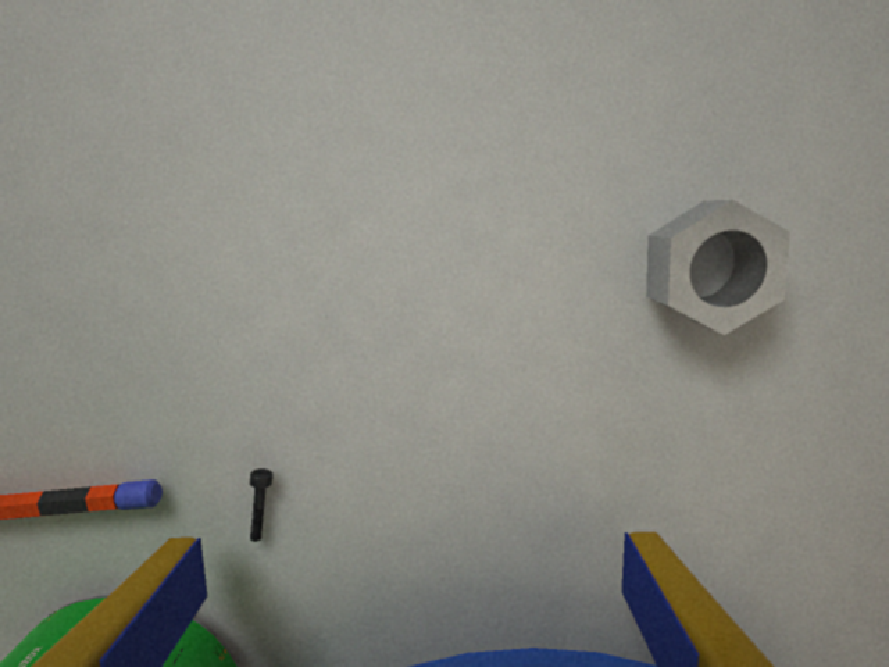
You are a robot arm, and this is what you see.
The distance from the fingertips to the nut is eleven centimetres.
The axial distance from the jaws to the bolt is one centimetre.
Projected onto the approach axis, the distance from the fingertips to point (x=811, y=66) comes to one centimetre.
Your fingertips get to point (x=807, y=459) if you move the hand ten centimetres right, two centimetres up and one centimetre forward.
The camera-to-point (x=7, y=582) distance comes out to fifteen centimetres.
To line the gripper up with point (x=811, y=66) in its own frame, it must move twelve centimetres up.
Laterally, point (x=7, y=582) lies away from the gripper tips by eleven centimetres left.
